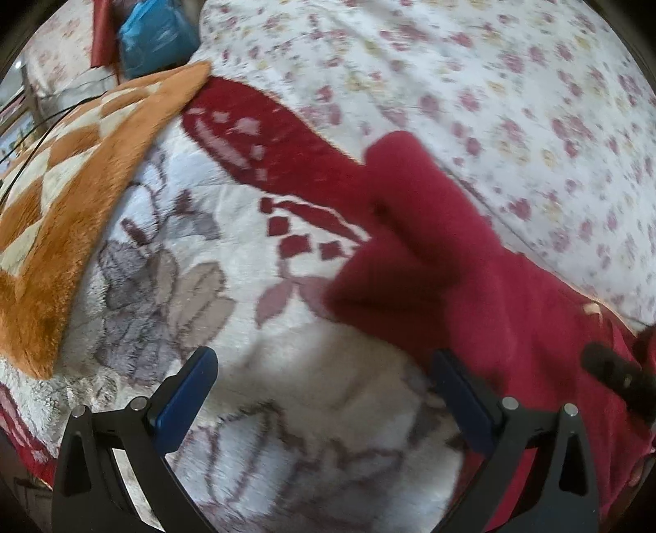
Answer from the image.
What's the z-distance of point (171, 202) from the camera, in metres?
0.17m
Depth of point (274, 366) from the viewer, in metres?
0.15m
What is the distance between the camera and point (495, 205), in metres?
0.24m
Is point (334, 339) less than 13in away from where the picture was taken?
yes
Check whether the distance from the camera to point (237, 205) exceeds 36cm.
no
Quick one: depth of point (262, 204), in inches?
9in
